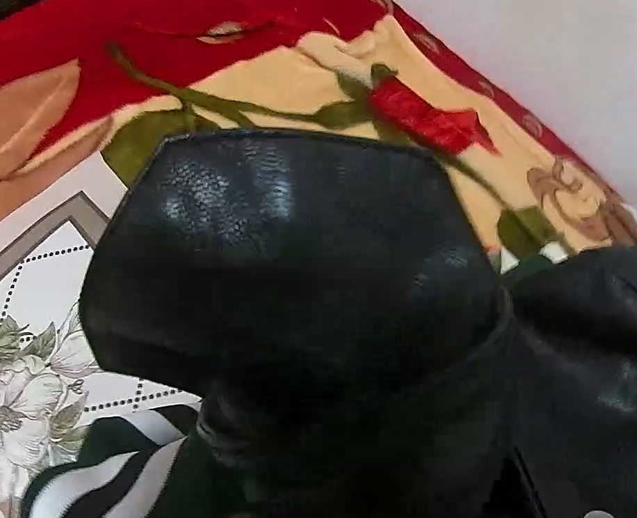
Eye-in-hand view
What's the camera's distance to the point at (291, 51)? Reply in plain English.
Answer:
The point at (291, 51) appears at a camera distance of 560 mm.
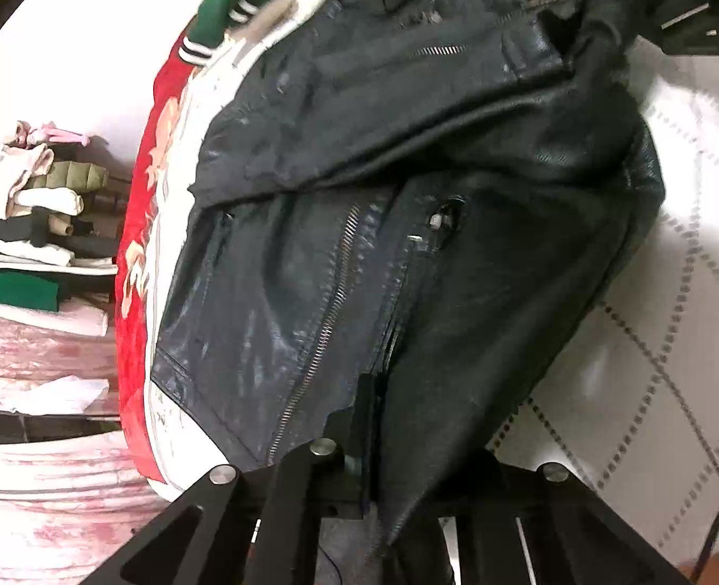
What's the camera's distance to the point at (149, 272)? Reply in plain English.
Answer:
The point at (149, 272) appears at a camera distance of 514 mm.
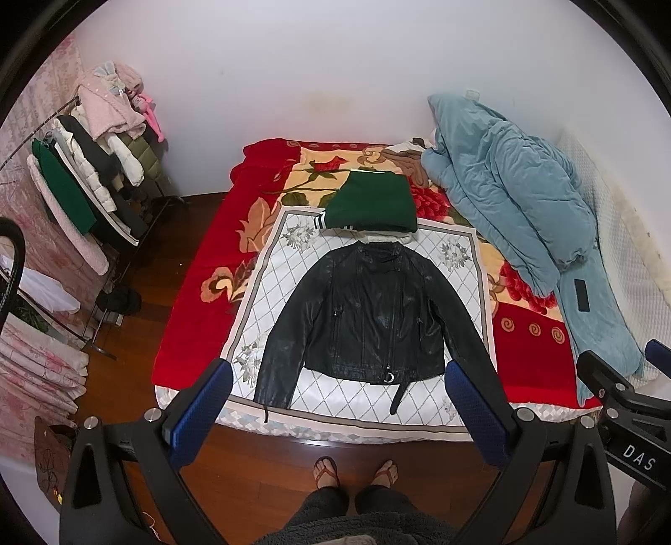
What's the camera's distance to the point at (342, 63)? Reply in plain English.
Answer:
The point at (342, 63) appears at a camera distance of 993 mm.
